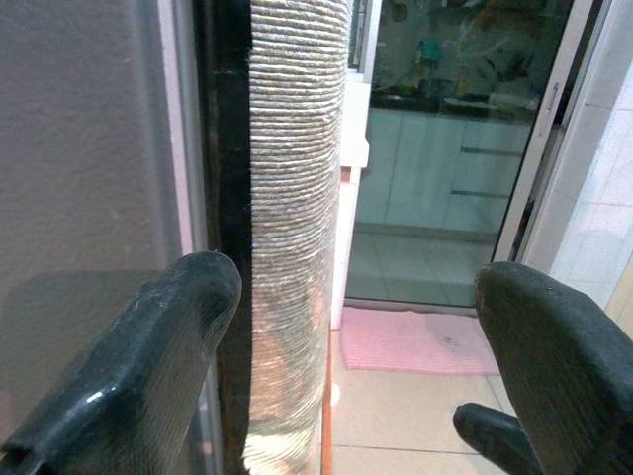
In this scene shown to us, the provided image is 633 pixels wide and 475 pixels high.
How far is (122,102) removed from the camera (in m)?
0.092

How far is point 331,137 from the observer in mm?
111

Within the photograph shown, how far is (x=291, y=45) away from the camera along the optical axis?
3.62 inches

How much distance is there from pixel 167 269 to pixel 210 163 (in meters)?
0.031

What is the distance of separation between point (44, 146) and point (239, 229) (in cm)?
5.1

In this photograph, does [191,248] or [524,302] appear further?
[191,248]

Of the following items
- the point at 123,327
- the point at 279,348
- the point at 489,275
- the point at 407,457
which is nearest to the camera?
the point at 123,327

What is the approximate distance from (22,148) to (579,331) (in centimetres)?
12.4

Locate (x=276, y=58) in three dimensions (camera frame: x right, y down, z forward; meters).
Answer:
(-0.011, -0.043, 0.092)

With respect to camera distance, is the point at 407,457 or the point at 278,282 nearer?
the point at 278,282

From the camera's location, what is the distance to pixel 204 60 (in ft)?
0.298

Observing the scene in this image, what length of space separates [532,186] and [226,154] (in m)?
1.452

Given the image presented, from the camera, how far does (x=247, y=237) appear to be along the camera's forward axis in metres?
0.110

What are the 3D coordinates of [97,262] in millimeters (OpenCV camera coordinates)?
(-63, 5, 112)

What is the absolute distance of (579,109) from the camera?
1.118 meters

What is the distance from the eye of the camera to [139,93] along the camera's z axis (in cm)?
9.2

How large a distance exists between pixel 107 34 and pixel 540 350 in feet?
0.357

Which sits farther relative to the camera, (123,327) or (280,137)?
(280,137)

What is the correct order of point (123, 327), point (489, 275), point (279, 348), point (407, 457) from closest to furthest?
point (123, 327), point (489, 275), point (279, 348), point (407, 457)

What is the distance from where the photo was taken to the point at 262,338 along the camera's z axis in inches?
4.94

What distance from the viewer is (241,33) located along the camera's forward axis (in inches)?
3.44

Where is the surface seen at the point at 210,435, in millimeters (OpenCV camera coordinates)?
(-39, 67, 139)

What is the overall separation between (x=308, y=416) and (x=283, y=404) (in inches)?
0.76
